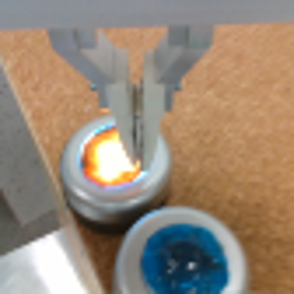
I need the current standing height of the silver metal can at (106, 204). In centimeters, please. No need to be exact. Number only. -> 4
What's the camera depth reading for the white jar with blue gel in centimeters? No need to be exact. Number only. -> 18
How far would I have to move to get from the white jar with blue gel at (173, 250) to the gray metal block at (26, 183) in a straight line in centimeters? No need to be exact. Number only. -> 141
